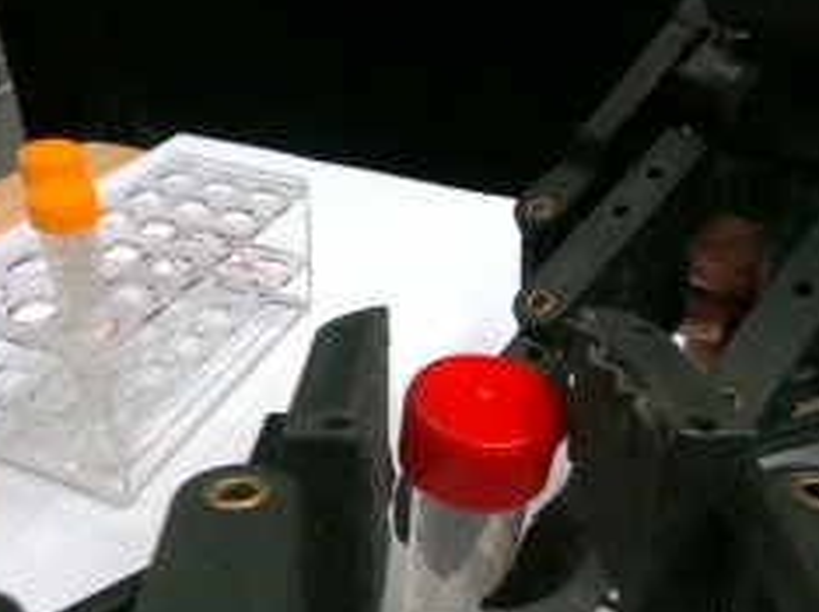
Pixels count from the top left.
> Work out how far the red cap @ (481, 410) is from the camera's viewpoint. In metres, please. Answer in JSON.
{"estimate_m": 0.100}
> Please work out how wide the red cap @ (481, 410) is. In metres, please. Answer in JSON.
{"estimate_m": 0.020}
